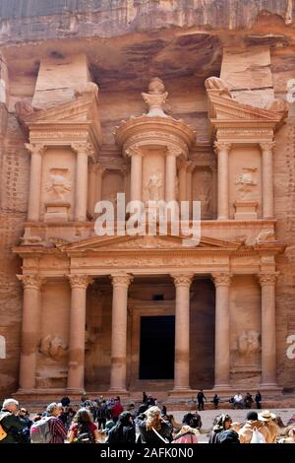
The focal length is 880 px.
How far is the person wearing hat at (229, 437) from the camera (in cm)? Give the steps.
Edge pixels: (218, 437), (239, 437)
True size: about 23.3 cm
Apparent size = 239 - 218 = 21 px
Depth = focal length * true size / apparent size = 880 * 23.3 / 21 = 976.4 cm
